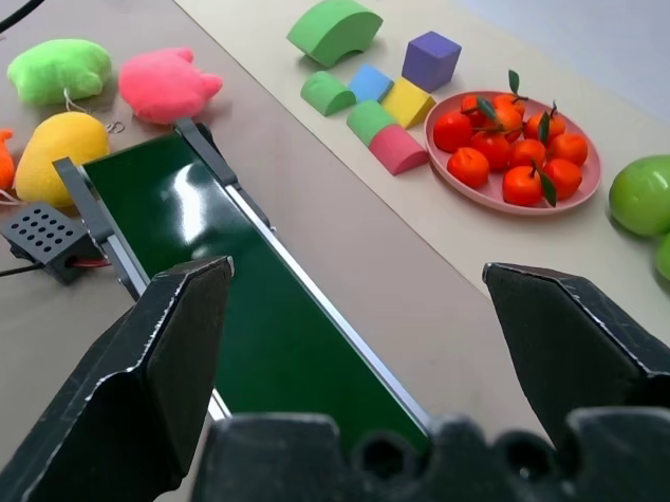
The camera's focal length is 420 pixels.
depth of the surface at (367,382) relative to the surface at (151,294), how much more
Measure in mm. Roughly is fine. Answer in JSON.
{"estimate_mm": 167}
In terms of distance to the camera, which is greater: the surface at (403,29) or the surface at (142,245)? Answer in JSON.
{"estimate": "surface at (403,29)"}
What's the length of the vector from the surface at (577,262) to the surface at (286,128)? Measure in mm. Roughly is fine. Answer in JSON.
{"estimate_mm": 325}
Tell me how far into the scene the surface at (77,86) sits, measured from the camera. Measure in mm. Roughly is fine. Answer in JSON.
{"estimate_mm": 435}
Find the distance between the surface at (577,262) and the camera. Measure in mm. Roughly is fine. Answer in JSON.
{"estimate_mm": 384}
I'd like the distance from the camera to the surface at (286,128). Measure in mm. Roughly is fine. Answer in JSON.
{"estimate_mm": 471}
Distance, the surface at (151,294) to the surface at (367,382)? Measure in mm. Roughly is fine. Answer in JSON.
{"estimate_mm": 186}
